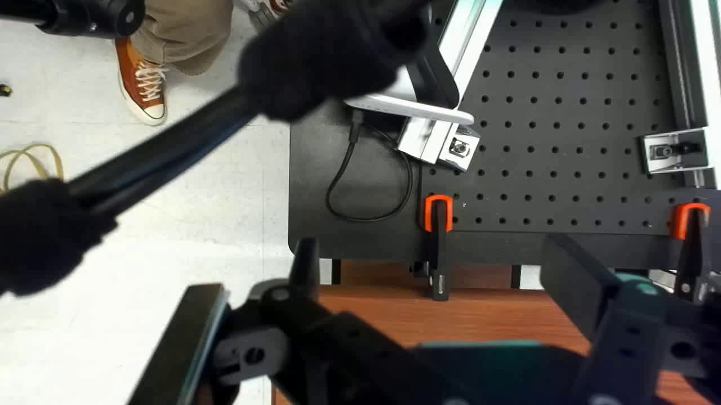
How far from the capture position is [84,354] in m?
1.247

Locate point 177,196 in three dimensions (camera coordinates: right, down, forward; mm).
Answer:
(-540, -22, 1214)

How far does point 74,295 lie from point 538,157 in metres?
1.350

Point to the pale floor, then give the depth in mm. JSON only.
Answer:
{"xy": [225, 180], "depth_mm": 1218}

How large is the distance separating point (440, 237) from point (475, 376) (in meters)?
0.347

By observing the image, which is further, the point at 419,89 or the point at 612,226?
the point at 612,226

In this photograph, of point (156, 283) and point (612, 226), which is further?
point (156, 283)

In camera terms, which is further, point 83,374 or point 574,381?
point 83,374

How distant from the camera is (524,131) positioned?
441 millimetres

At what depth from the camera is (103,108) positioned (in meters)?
1.203

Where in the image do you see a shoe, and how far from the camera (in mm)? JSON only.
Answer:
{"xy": [143, 84], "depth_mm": 1097}

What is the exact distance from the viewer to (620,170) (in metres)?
0.445

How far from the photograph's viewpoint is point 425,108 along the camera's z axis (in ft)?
1.171

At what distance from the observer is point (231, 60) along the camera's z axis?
1196mm

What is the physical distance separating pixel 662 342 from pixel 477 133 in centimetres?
37.6

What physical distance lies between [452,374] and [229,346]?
0.059 metres

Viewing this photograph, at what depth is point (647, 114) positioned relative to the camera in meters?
0.444

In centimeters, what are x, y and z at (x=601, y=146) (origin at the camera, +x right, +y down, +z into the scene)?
(25.7, -6.2, 44.3)

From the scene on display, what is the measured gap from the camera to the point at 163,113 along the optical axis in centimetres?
116.5
